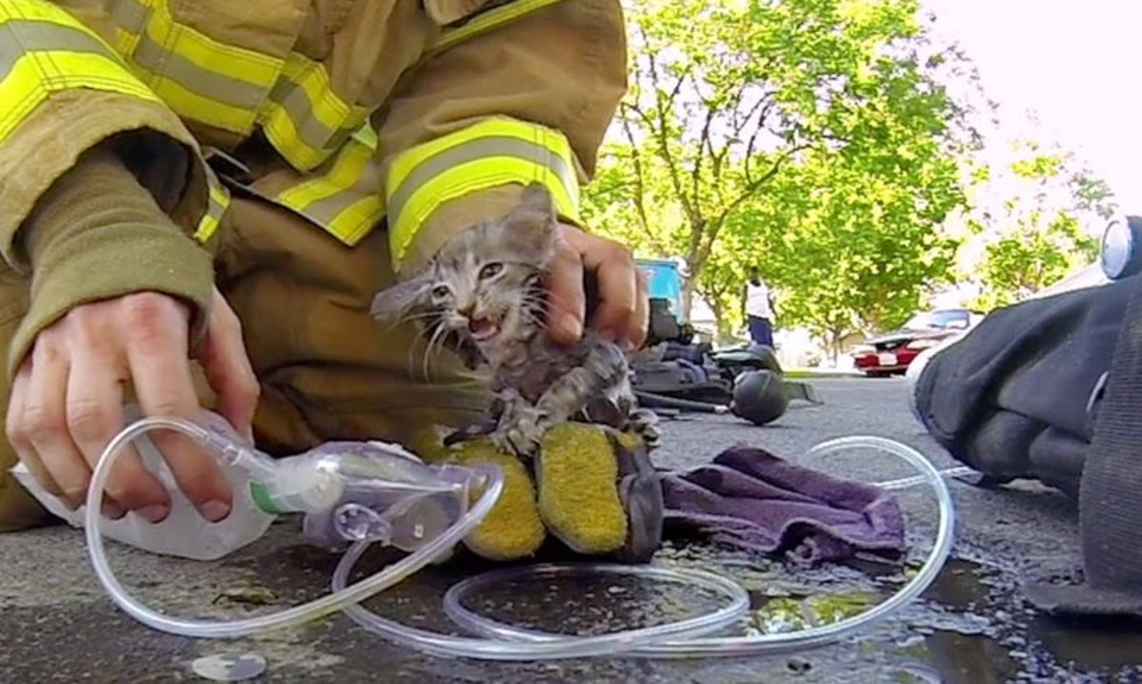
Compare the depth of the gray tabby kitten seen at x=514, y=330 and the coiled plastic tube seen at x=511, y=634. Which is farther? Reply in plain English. The gray tabby kitten lies farther out.
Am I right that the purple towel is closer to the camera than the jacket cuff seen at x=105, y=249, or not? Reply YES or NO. NO
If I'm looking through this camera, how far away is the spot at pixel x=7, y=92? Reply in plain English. It's roughly 44.1 in from the lens.
